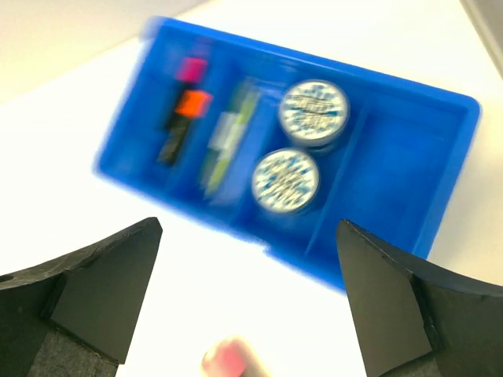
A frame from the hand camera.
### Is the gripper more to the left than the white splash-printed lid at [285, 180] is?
Yes

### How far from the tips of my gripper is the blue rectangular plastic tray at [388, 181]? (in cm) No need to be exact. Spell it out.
Twenty-five centimetres

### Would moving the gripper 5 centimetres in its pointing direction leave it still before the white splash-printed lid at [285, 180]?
Yes

